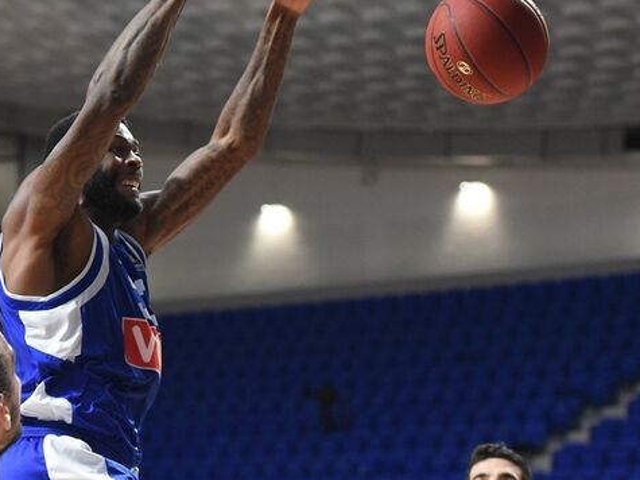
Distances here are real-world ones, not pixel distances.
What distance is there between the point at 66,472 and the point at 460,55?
74.7 inches

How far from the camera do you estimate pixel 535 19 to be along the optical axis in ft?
15.1

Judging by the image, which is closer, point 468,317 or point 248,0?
point 248,0

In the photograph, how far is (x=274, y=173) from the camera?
58.6ft

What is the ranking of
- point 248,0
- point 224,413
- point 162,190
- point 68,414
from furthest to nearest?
point 224,413 → point 248,0 → point 162,190 → point 68,414

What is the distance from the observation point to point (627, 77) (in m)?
14.6

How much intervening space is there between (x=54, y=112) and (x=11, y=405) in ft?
51.9

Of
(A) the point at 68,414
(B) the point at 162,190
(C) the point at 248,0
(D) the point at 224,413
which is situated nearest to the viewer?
(A) the point at 68,414

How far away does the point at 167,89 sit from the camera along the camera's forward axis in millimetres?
15731

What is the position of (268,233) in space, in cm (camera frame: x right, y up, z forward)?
(-58, 7, 1793)

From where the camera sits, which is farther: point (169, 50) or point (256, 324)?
point (256, 324)

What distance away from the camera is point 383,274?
17.4 m

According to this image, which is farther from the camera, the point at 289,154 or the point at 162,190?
the point at 289,154

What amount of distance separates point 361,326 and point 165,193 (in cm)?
1272

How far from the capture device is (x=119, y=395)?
11.1 feet

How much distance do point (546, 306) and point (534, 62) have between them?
1157cm

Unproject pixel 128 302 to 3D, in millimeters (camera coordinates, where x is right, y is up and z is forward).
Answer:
(-414, -136, 3441)

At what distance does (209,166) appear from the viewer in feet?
13.0

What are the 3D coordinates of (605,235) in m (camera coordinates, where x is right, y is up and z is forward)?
(2.98, 0.05, 16.75)

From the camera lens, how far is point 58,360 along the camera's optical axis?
3.32 m

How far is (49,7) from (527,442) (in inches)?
220

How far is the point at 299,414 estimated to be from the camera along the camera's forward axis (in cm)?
1542

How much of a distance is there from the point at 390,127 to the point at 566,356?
3325mm
